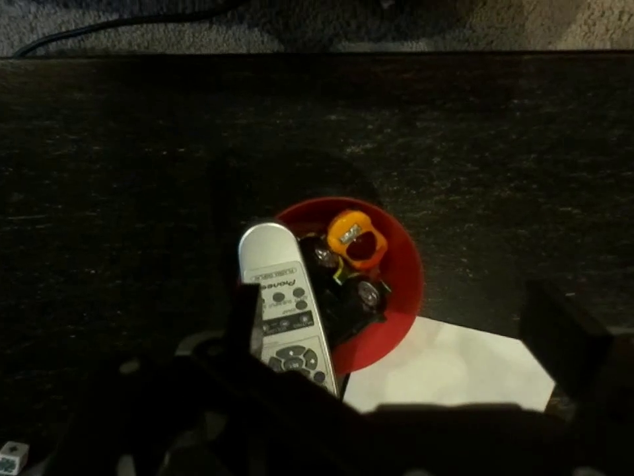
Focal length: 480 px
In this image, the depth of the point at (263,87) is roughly 0.32 m.
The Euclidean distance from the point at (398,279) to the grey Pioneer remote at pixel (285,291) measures 0.08 m.
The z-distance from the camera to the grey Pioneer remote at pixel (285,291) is 0.28 m.
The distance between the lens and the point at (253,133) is 0.33 m.
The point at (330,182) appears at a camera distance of 0.34 m.
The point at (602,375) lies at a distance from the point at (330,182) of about 0.25 m.
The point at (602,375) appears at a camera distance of 0.10 m.
